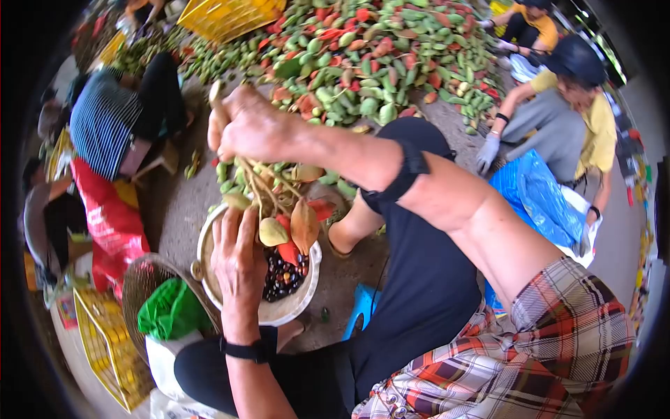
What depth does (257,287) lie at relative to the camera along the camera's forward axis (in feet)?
0.826

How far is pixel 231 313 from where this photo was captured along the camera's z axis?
23.3cm

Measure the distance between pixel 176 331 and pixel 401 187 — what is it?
790 millimetres

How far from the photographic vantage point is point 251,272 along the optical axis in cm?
23.9

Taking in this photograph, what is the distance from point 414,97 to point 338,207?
24.39 inches

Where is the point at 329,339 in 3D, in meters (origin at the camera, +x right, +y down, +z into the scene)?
(-0.055, 0.461, 0.669)

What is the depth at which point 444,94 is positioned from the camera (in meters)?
0.841

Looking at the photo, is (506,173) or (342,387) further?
(506,173)

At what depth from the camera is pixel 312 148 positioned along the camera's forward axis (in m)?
0.177

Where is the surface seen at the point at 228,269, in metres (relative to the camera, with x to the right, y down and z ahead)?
(-0.141, 0.071, 0.225)

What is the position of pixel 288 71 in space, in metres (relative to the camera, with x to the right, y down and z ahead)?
(-0.225, -0.551, 0.701)

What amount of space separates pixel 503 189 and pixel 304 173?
73.0 centimetres

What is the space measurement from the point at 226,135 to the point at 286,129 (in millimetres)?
57

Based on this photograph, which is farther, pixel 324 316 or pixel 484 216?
pixel 324 316

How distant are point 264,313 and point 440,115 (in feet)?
3.333

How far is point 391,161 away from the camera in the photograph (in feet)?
0.635

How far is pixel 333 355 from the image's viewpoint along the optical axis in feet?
1.050

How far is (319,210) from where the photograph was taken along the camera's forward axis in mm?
312

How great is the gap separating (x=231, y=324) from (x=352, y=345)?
0.670 feet

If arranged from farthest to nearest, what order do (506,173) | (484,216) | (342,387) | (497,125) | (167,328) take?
1. (497,125)
2. (506,173)
3. (167,328)
4. (342,387)
5. (484,216)

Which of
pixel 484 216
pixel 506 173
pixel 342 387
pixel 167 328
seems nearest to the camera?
pixel 484 216

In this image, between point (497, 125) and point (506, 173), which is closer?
point (506, 173)

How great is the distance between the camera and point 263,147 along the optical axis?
0.170 m
